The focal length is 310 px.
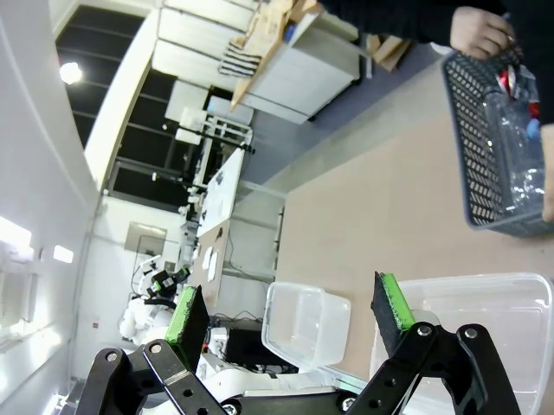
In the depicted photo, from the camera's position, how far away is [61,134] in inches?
112.83

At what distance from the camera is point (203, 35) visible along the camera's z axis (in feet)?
15.008

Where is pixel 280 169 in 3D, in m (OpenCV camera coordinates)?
(0.038, -0.526, 3.675)

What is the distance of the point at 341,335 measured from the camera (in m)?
0.749

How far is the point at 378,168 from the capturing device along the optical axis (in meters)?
0.796

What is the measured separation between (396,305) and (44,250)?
13.090ft

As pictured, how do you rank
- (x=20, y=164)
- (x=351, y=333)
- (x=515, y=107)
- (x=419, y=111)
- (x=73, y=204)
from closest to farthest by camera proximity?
(x=515, y=107), (x=351, y=333), (x=419, y=111), (x=20, y=164), (x=73, y=204)

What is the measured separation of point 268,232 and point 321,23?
219.6cm

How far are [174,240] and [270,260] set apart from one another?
316.5cm

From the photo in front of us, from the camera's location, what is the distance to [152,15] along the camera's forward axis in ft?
15.273

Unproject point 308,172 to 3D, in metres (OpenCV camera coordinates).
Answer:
(0.308, -0.409, 3.029)

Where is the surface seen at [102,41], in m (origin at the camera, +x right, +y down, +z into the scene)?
(-3.022, -3.016, 4.297)

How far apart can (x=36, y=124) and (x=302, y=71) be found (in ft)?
8.009

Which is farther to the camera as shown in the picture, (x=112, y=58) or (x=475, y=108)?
(x=112, y=58)

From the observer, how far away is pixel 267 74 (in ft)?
8.555

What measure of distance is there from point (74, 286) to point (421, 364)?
231.59 inches

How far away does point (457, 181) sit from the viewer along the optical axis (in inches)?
21.76

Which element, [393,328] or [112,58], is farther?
[112,58]

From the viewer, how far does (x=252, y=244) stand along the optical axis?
3.394m

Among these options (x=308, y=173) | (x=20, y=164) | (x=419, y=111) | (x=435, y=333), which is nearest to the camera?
(x=435, y=333)

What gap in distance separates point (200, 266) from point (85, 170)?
9.980ft

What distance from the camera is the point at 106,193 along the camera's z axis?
5.549 metres

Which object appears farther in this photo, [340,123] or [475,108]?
[340,123]
